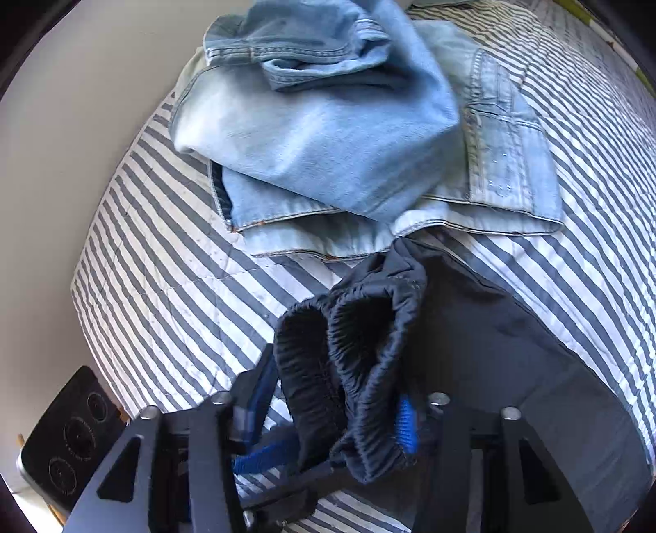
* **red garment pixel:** Can't see any red garment
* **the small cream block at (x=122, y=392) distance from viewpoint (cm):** Not in frame
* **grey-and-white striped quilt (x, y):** (x=163, y=287)
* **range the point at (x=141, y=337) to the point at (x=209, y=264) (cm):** 14
